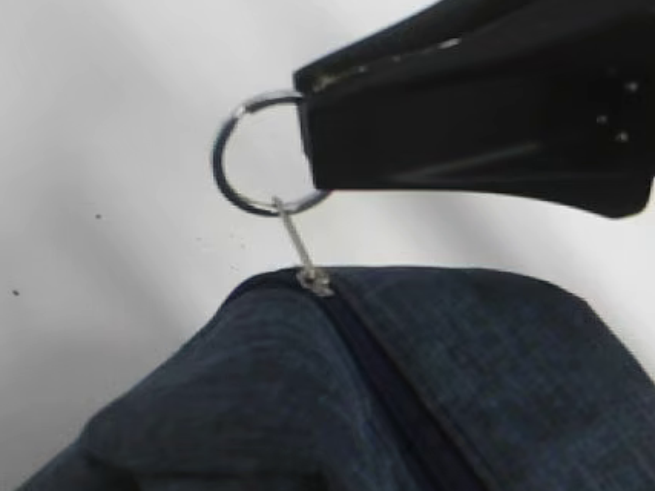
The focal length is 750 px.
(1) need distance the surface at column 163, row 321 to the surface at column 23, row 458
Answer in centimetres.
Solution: about 7.6 cm
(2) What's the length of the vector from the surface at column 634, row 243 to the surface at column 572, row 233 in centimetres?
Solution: about 5.6 cm
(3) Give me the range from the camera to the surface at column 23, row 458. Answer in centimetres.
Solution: about 28.7 cm
